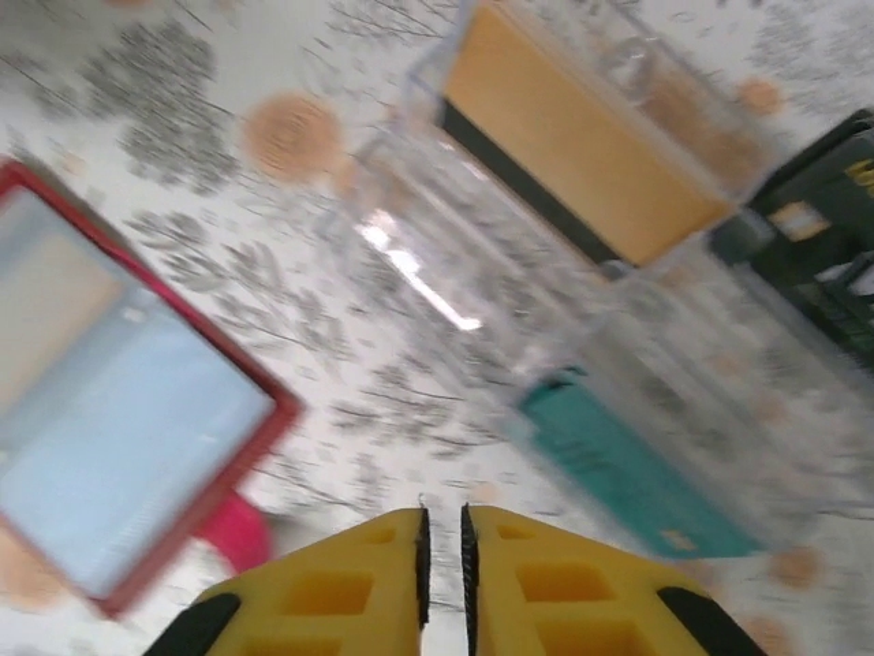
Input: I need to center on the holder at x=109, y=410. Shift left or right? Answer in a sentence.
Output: For the holder at x=109, y=410, it's left.
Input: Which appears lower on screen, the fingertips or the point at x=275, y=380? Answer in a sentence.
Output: The fingertips are lower in the photo.
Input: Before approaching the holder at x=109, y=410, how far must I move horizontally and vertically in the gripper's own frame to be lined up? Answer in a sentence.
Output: You'd move 0.127 meters left and 0.043 meters down.
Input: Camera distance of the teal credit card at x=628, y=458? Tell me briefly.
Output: Estimated at 0.184 meters.
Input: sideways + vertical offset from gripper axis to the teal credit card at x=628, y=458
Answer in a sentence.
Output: Go 0.065 meters right and 0.047 meters down.
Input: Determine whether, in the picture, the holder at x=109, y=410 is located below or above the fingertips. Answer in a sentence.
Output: The holder at x=109, y=410 appears above the fingertips in the picture.
